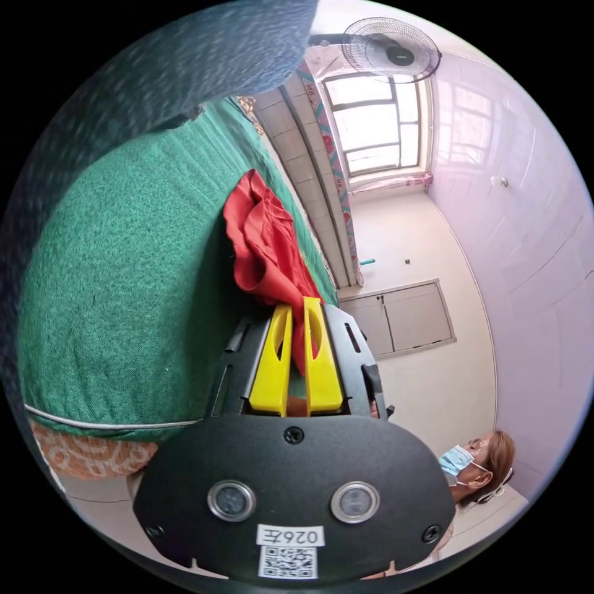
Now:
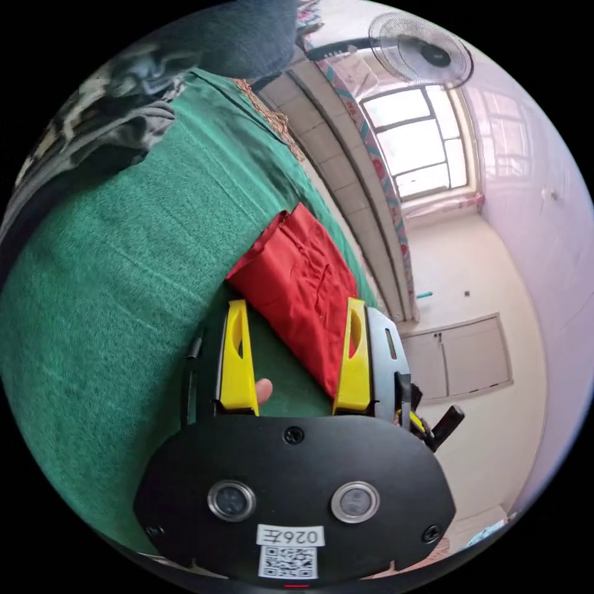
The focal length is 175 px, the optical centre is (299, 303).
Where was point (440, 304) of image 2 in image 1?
[382, 270]
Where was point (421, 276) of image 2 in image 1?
[364, 245]
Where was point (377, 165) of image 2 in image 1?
[326, 141]
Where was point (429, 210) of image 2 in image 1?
[377, 186]
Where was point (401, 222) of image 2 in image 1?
[345, 193]
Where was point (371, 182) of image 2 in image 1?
[320, 155]
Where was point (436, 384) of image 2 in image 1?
[382, 342]
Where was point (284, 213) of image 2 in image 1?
[251, 170]
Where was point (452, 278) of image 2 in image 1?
[394, 248]
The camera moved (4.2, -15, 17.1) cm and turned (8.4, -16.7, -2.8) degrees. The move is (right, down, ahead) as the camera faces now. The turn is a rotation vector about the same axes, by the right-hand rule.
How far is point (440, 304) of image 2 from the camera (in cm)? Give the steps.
Same point in image 1: (382, 270)
Lens distortion: too large to triangulate
Estimated depth ≈ 295.1 cm
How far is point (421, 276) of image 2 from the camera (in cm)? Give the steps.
Same point in image 1: (364, 245)
Lens distortion: too large to triangulate
Estimated depth ≈ 342.2 cm
